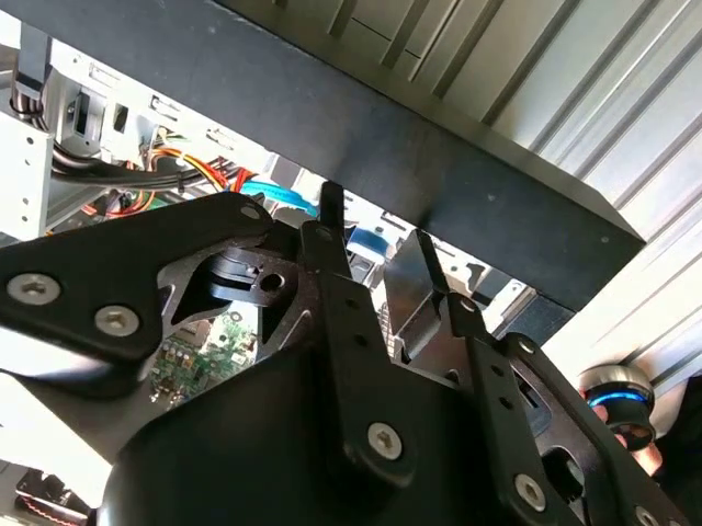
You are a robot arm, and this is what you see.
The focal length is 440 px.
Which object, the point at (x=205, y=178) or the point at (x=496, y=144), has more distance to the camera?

the point at (x=205, y=178)

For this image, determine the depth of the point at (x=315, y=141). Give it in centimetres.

about 14.8 cm

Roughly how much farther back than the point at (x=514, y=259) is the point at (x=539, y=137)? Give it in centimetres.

about 14.4 cm

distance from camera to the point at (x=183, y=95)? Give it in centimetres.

about 14.6 cm

